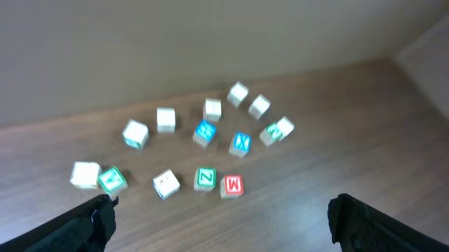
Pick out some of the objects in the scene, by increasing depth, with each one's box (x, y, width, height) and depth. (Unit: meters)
1. white cube: [70, 162, 32, 27], 0.325 m
2. white cube: [153, 169, 27, 31], 0.349 m
3. green letter cube: [194, 167, 22, 25], 0.369 m
4. white cube: [123, 120, 26, 29], 0.374 m
5. white cube: [157, 108, 18, 25], 0.403 m
6. blue letter cube: [193, 120, 23, 27], 0.410 m
7. blue letter cube: [229, 132, 22, 25], 0.416 m
8. white cube: [203, 99, 19, 23], 0.436 m
9. white cube: [248, 94, 23, 26], 0.476 m
10. white cube: [227, 82, 21, 25], 0.478 m

